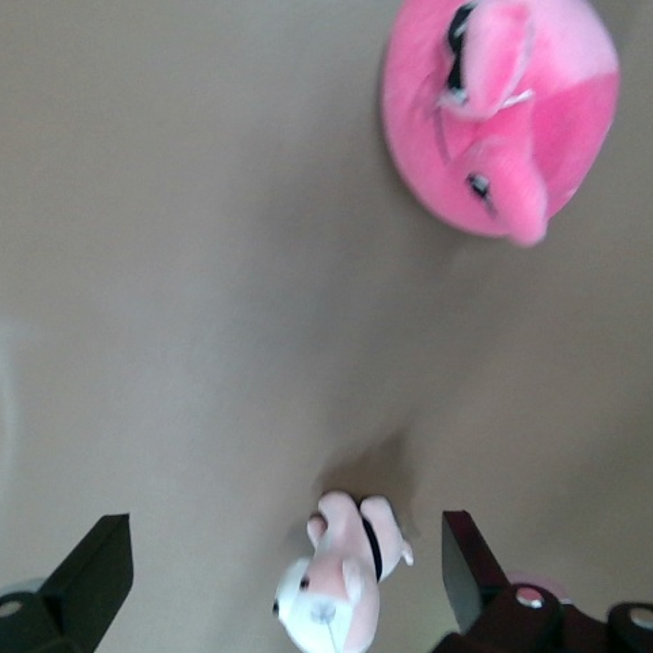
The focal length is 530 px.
Is the pink toy at pixel 501,89 left or right of the robot hand?
Right
Give the along-axis distance from the fingertip plane to the pink toy at pixel 501,89. Answer in centimeters.
11.7cm
For alignment with the pink toy at pixel 501,89, how much vertical motion in the tool frame does the gripper need, in centimeters?
16.7cm up
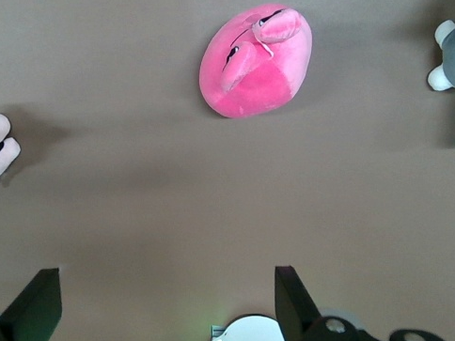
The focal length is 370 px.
Is the pink toy at pixel 256,61 left or right of the robot hand?
Right
Give the along-axis distance from the fingertip plane to the pink toy at pixel 256,61. Answer in centimeters.
32.6cm
For alignment with the pink toy at pixel 256,61, how much vertical motion in the tool frame does the gripper need, in centimeters?
12.6cm up
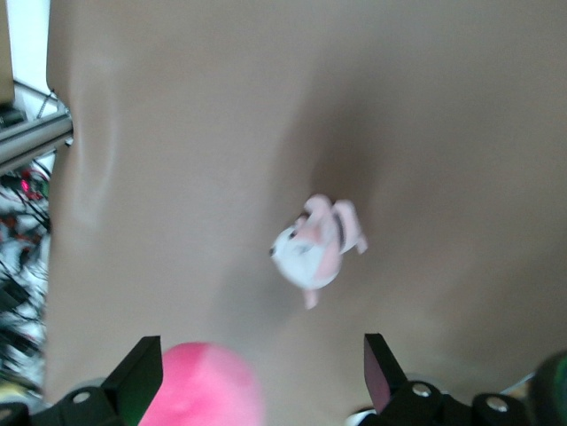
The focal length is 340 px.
Is the pink toy at pixel 307,250 left or right of the robot hand?
Right
Give the along-axis distance from the fingertip plane to the pink toy at pixel 307,250. Answer in centimeters.
36.3cm
